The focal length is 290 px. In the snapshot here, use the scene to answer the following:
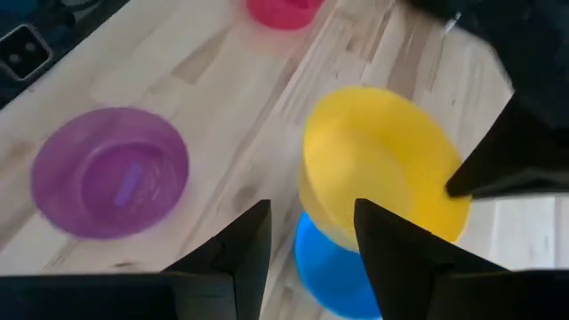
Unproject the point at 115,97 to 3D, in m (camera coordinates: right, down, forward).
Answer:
(-0.190, -0.069, 0.313)

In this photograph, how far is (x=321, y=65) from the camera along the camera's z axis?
39.7cm

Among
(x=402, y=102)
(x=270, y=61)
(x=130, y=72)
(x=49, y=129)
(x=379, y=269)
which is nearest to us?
(x=379, y=269)

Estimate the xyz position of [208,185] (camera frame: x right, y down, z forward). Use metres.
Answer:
(-0.084, 0.025, 0.299)

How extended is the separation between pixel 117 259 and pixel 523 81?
30.2 cm

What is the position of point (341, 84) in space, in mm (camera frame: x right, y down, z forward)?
(70, -103, 392)

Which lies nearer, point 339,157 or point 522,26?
point 522,26

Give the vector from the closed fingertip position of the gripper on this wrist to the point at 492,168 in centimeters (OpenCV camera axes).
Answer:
(10.8, -1.4, 5.9)

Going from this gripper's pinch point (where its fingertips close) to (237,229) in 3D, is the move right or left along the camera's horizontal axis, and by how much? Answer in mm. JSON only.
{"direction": "left", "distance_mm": 25}

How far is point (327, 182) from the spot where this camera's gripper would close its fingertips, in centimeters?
9.4

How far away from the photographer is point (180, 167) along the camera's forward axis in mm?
285

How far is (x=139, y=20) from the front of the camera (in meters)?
0.358

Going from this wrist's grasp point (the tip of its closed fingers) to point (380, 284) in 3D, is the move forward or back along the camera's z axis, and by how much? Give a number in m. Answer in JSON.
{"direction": "back", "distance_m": 0.025}

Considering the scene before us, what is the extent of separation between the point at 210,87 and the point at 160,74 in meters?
0.058

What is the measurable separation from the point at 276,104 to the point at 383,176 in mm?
183

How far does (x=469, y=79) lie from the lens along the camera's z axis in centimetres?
45.6

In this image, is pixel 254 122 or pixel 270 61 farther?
pixel 270 61

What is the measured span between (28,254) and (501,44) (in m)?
0.349

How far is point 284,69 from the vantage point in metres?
0.380

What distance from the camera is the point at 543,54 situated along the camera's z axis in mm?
90

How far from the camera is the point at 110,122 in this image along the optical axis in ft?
0.898

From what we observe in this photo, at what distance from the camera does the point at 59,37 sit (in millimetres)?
310

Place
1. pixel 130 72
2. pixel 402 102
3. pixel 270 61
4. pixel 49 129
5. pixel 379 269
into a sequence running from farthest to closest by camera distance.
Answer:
pixel 270 61, pixel 130 72, pixel 49 129, pixel 402 102, pixel 379 269

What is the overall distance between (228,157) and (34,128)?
19.0 cm

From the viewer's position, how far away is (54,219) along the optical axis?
0.225 meters

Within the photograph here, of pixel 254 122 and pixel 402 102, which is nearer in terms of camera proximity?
pixel 402 102

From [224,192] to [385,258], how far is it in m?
0.239
